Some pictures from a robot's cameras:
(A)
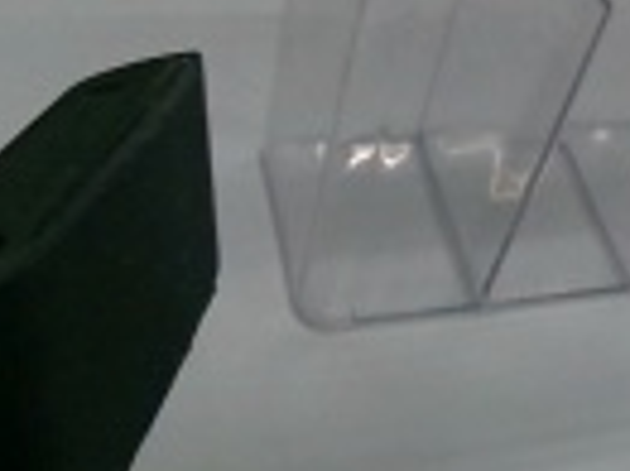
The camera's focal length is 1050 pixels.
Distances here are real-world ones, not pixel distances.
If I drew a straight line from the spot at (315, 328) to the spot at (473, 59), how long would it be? 8.4 cm
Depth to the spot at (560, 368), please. 24.5 cm
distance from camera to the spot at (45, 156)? 8.7 cm
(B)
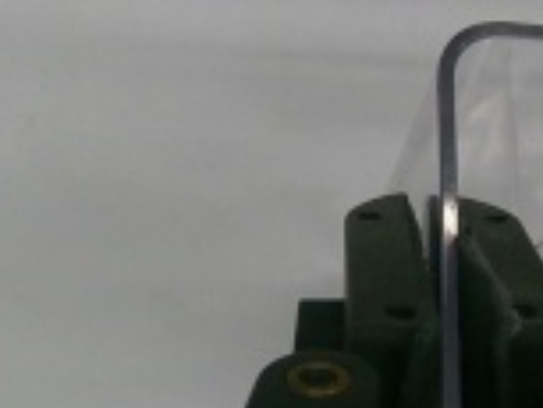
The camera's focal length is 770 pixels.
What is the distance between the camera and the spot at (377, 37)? 20.5 cm
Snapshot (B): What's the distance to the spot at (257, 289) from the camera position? 18.6 cm
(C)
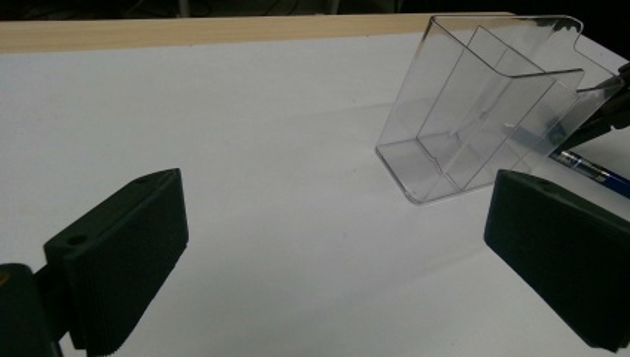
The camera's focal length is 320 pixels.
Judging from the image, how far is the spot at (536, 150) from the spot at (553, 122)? 3.1 cm
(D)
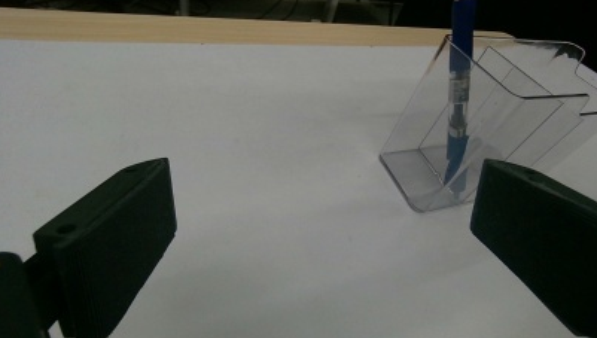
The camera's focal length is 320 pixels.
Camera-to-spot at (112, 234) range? 6.7 cm
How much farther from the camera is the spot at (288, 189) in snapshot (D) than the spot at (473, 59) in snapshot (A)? 3.2 cm
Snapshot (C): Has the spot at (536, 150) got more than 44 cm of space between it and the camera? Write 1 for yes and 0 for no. 0
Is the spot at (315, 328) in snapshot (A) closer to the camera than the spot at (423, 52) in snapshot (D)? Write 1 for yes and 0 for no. 1
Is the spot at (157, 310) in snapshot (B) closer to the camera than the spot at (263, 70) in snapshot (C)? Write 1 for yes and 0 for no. 1
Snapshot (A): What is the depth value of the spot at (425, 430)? 23.2 cm
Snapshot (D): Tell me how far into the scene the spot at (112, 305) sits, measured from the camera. 6.7 cm
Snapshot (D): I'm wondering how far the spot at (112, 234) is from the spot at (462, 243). 21.6 cm
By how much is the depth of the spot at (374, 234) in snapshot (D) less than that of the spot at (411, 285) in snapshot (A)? 3.5 cm
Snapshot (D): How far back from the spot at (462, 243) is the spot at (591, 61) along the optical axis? 54.7 cm
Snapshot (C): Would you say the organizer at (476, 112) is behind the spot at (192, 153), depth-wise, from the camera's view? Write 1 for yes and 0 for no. 0
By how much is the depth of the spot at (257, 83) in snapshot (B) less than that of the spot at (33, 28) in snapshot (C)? 10.9 cm
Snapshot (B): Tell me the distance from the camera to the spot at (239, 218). 19.1 cm
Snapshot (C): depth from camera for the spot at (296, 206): 20.5 cm
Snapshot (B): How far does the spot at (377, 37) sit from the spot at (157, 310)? 9.0 cm
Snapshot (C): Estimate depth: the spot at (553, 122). 19.7 cm
